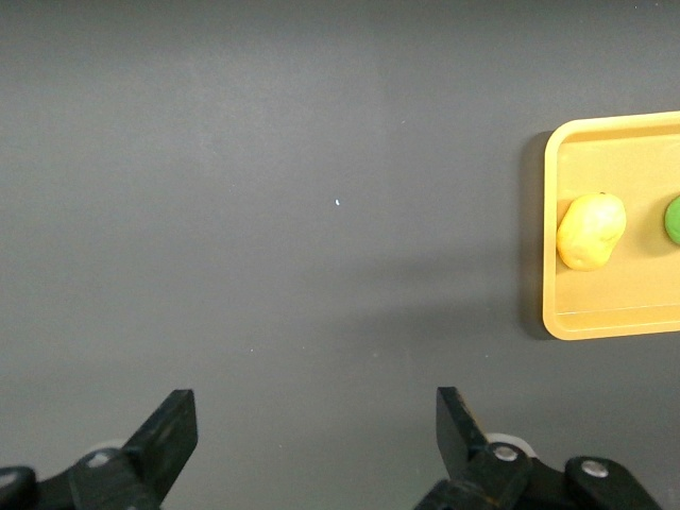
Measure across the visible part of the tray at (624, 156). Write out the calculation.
Actual size ≈ 26.1 cm
Edge pixels: (611, 118), (611, 336)
Size in the image = 336 − 118 = 218 px
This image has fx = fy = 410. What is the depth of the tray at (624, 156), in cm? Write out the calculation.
Distance = focal length × actual size / size in the image = 410 × 26.1 / 218 = 49.1 cm
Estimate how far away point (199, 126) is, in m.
0.473
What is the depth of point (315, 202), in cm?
49.2
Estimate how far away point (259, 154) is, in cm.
48.0
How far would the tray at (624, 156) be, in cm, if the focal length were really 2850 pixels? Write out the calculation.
Distance = focal length × actual size / size in the image = 2850 × 26.1 / 218 = 341.2 cm
